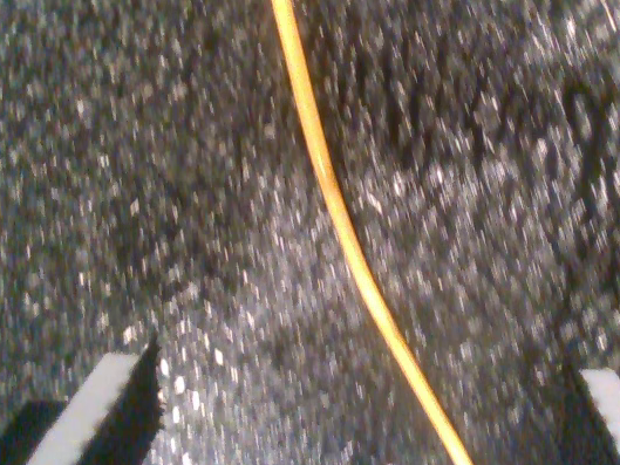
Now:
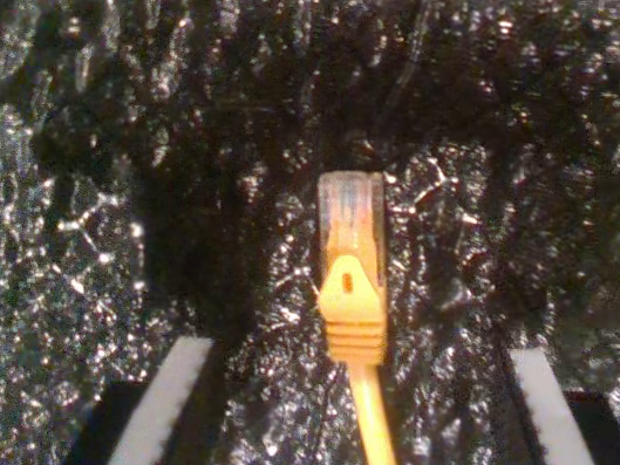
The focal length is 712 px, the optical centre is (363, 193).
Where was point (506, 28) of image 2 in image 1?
out of view
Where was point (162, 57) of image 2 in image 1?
out of view
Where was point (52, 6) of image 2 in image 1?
out of view
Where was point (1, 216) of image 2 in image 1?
out of view
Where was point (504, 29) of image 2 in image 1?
out of view
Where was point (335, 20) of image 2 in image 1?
out of view
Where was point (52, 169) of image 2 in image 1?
out of view
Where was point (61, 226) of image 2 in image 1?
out of view
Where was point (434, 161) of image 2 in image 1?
out of view
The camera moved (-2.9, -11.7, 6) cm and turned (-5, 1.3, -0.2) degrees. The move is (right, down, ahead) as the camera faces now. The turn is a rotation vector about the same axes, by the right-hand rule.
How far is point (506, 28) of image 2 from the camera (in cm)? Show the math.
In image 1: out of view, so can't triangulate
Depth by eye ≈ 12.7 cm
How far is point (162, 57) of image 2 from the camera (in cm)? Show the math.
In image 1: out of view, so can't triangulate
Depth by eye ≈ 12.4 cm
